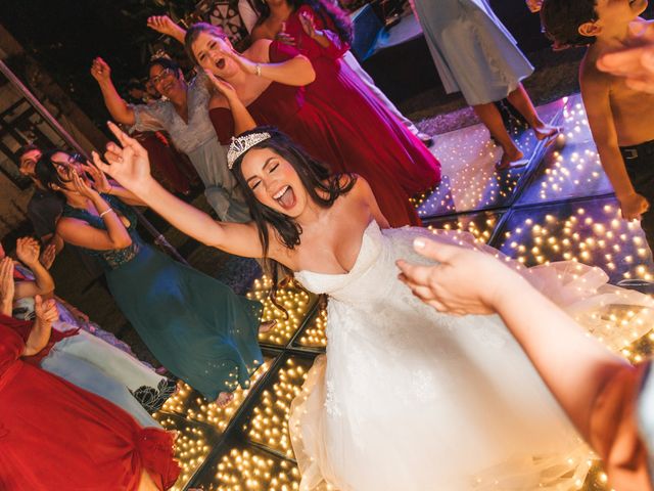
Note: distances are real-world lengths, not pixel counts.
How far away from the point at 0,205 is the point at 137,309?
2.93m

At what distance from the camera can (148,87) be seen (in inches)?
175

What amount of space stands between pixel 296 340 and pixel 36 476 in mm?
1590

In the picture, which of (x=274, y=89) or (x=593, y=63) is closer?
(x=593, y=63)

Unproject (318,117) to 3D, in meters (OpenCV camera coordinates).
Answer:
(-0.06, -0.88, 2.99)

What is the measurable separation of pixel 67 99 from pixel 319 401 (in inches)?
186

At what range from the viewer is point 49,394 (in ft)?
6.65

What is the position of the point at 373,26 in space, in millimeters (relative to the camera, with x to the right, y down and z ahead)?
(563, -2656, 5285)

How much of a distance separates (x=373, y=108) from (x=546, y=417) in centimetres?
233

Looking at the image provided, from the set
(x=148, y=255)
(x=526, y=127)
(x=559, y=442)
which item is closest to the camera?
(x=559, y=442)

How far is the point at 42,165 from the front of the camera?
2.46m

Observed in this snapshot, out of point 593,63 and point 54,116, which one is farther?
point 54,116

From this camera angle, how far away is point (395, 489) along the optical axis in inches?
65.5

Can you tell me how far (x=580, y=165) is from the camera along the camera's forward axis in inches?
115

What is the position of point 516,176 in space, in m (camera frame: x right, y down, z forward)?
(1.38, -0.50, 3.18)

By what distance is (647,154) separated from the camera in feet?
5.36

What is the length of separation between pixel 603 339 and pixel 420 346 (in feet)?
2.35

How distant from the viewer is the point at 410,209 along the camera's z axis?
2818 millimetres

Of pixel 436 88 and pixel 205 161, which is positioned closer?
pixel 205 161

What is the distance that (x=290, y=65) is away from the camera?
257 centimetres

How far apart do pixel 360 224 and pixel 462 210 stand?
62.6 inches

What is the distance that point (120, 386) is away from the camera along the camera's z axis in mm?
2490

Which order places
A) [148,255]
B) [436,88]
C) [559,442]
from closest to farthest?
[559,442] < [148,255] < [436,88]
